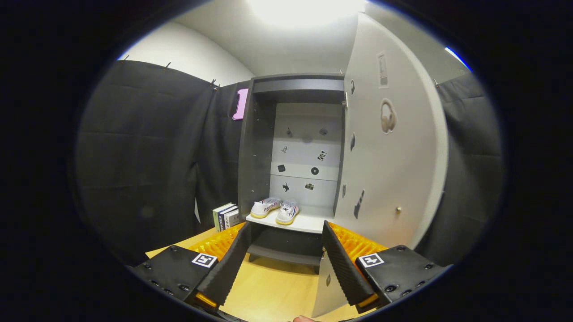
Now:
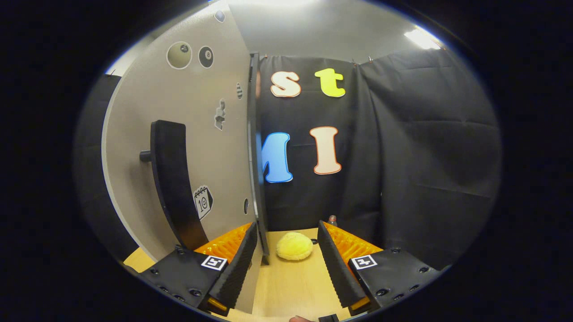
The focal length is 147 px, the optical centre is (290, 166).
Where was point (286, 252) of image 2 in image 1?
hidden
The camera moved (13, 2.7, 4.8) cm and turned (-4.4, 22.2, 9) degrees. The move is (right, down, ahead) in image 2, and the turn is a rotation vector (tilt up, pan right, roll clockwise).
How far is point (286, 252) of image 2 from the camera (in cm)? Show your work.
In image 1: hidden, so can't triangulate
Depth ~ 50.5 cm
